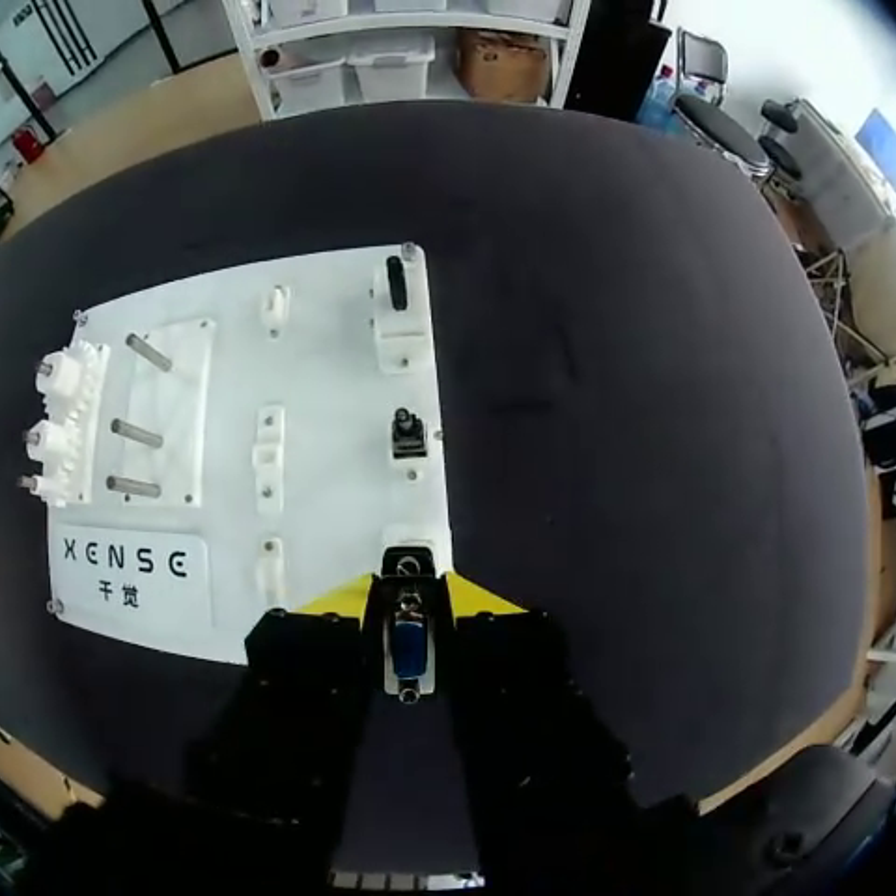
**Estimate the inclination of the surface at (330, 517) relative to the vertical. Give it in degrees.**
89°

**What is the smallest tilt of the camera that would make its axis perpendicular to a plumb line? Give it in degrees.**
78°

